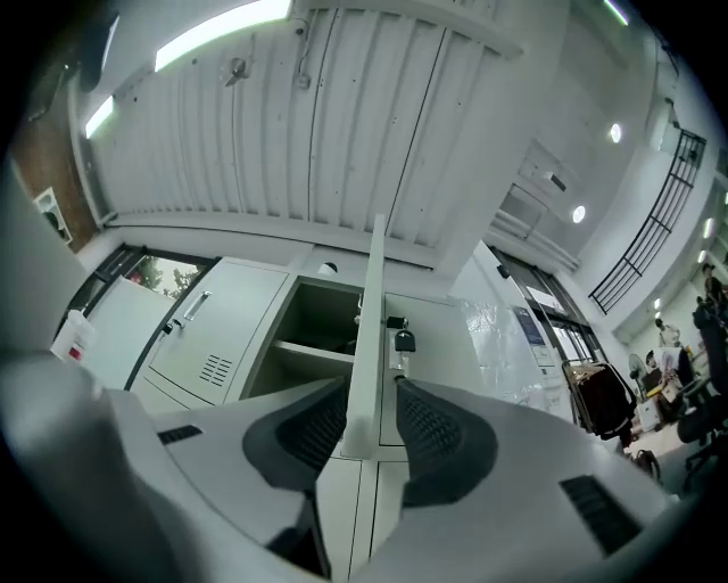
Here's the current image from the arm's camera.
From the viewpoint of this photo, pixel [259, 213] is 1.5 m away.
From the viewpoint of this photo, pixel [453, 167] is 1.1 m away.
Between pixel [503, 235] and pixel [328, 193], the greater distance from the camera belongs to pixel [503, 235].
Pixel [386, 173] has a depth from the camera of 1.2 m.
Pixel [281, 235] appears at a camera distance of 1.4 m.
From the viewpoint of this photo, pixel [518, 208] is 3.3 m away.
